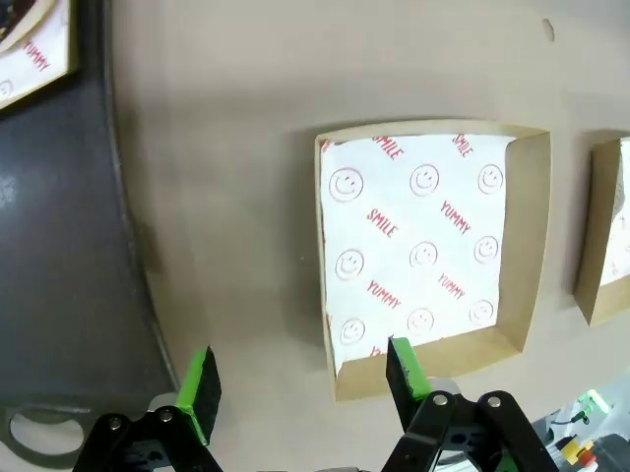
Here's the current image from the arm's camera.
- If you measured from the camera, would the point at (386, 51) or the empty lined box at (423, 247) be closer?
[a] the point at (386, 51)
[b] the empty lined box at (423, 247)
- [a] the point at (386, 51)
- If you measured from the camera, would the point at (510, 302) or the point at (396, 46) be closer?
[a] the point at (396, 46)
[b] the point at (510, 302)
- [a] the point at (396, 46)
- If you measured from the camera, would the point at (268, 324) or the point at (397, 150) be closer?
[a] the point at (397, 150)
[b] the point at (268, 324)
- [a] the point at (397, 150)
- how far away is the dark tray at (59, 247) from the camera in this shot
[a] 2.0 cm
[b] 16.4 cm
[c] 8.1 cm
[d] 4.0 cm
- [b] 16.4 cm
